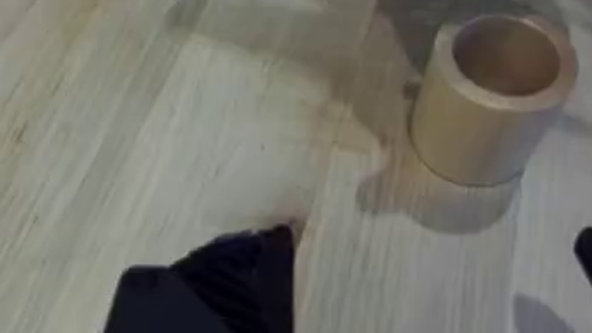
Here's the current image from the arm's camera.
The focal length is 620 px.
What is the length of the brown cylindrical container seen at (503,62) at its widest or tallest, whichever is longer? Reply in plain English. Maybe 3.0in.
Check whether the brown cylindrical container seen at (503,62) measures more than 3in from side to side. No.
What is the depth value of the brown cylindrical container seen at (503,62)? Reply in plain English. I'd estimate 11.2in.
